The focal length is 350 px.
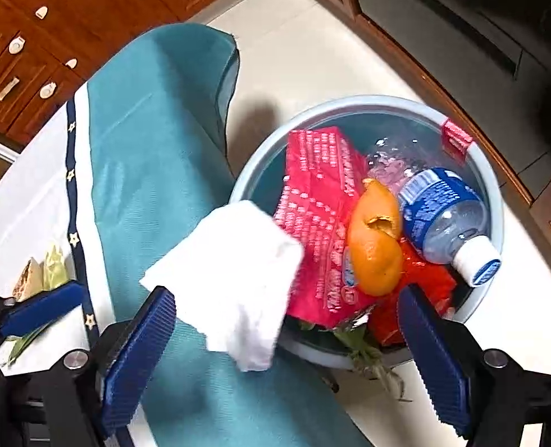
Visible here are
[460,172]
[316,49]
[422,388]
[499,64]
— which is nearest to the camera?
[460,172]

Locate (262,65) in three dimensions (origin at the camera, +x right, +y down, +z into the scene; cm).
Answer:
(-4.0, -46.3, 94.4)

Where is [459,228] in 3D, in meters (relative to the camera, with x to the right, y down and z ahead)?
(0.126, 0.005, 0.214)

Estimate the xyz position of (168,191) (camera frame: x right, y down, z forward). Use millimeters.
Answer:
(-89, -26, 277)

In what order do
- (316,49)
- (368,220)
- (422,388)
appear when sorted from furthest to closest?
1. (316,49)
2. (422,388)
3. (368,220)

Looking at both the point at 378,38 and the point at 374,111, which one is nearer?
the point at 374,111

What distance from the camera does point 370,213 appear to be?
0.792 ft

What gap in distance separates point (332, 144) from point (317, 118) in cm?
3.6

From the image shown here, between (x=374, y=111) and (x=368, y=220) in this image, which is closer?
(x=368, y=220)

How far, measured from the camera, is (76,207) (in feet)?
1.09

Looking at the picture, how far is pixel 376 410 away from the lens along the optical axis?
58.2cm

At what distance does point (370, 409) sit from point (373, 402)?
14 mm

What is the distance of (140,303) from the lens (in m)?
0.26

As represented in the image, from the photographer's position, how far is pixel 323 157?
0.28m

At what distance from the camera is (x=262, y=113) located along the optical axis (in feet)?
2.92

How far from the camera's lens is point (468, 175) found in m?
0.26

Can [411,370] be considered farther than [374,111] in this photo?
Yes

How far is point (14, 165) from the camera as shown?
461mm

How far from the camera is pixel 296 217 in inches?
9.11

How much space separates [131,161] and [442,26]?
1.573 ft

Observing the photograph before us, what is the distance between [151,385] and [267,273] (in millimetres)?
146

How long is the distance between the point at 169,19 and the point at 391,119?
1.07 m
